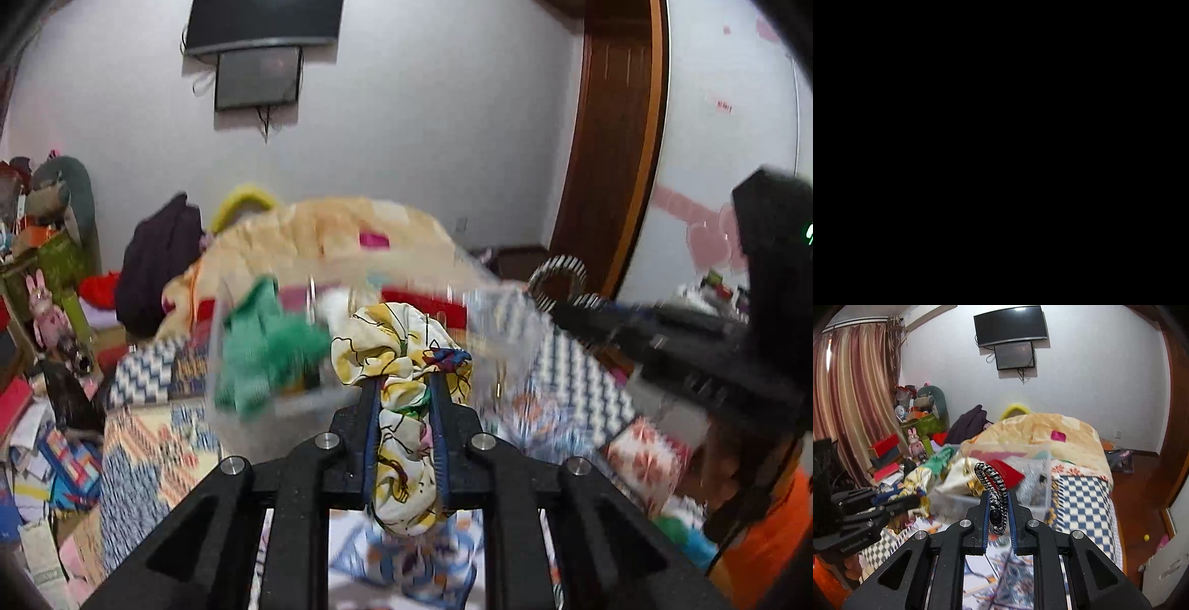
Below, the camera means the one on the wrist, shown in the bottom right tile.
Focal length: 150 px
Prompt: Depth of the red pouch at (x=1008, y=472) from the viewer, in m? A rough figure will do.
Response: about 0.24 meters

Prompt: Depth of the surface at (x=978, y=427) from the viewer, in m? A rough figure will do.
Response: about 0.97 meters

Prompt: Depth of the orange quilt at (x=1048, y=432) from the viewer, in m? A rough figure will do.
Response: about 0.74 meters

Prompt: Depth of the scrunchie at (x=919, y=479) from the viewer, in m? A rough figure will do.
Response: about 0.16 meters

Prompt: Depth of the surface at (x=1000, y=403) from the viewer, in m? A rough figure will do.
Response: about 1.57 meters

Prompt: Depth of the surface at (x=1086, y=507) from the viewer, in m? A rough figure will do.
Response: about 0.22 meters

